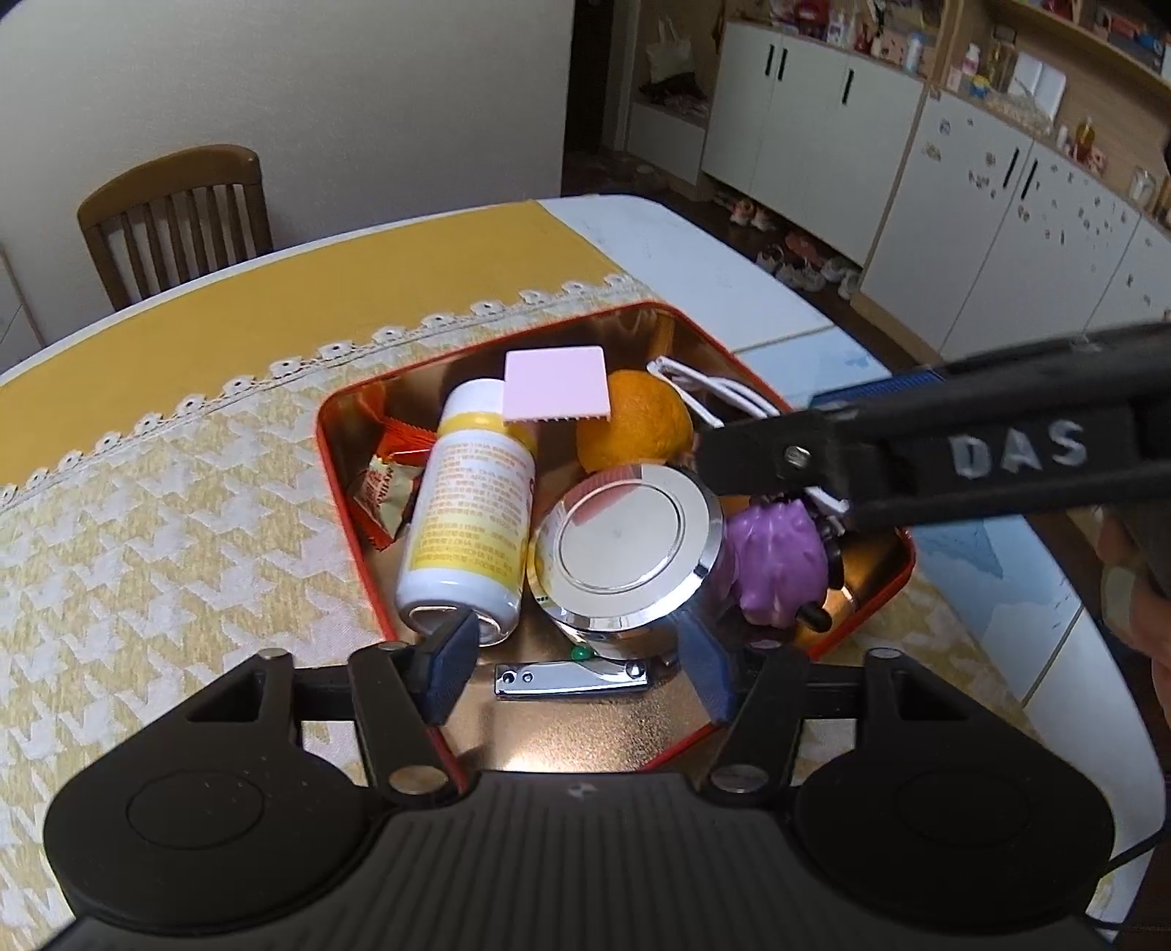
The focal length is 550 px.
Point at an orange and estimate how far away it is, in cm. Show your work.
Location: (634, 429)
Edges: (577, 424), (689, 411)
Size in pixels = sqrt((689 - 577)^2 + (424 - 411)^2) = 113 px
True size ≈ 4.9 cm
Distance from the camera = focal length * true size / size in pixels = 550 * 4.9 / 113 = 23.8 cm
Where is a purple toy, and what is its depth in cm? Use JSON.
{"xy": [776, 560], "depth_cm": 19.0}
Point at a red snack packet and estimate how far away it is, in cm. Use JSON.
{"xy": [385, 487], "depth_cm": 22.4}
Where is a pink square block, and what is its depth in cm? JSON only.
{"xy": [557, 386], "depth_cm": 21.9}
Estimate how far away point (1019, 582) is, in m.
0.254
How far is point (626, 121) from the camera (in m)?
2.492
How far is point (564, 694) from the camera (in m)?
0.192
